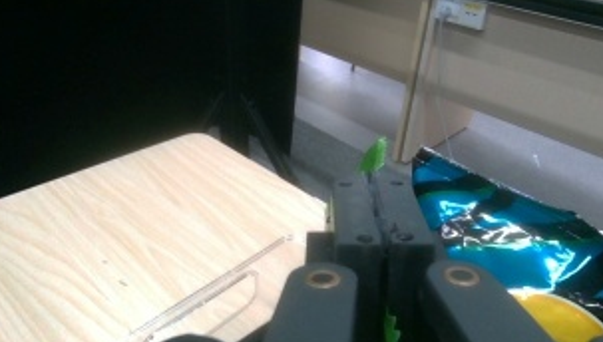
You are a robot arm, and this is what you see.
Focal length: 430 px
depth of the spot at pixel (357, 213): 3.5 inches
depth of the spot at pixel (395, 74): 63.3 inches
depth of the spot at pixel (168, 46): 51.0 inches
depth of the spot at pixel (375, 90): 93.5 inches
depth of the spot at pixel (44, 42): 42.5 inches
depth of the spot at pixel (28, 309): 13.3 inches
